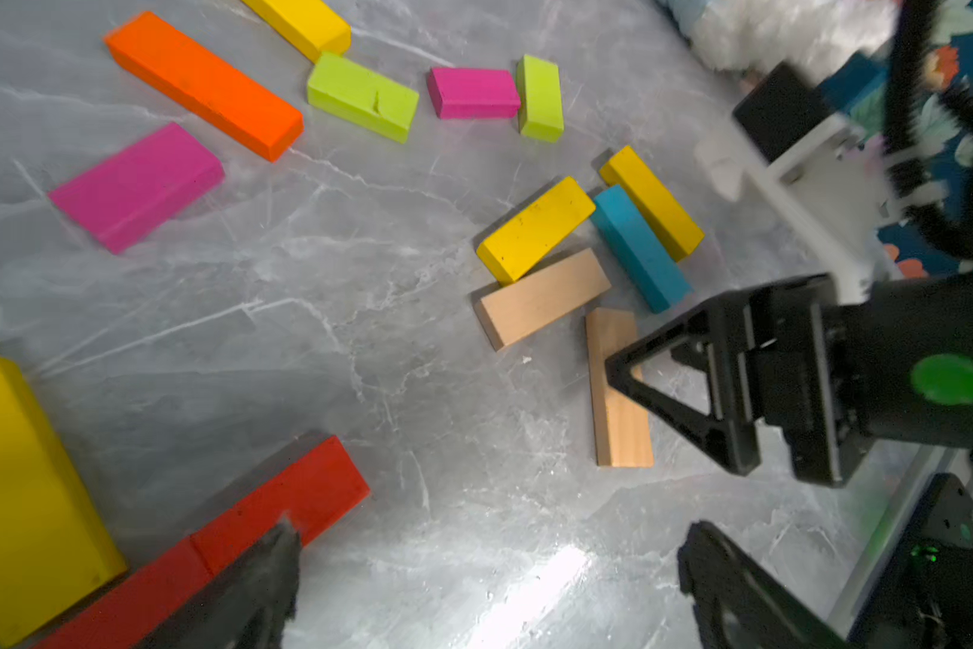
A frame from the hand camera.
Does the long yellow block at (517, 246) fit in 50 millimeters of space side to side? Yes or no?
Yes
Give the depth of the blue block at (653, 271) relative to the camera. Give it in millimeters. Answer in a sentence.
The estimated depth of the blue block at (653, 271) from the camera is 282 millimeters.
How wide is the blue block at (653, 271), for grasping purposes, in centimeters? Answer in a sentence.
In reality, the blue block at (653, 271) is 3 centimeters wide.
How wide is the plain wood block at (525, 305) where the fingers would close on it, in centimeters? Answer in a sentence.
The plain wood block at (525, 305) has a width of 3 centimeters.
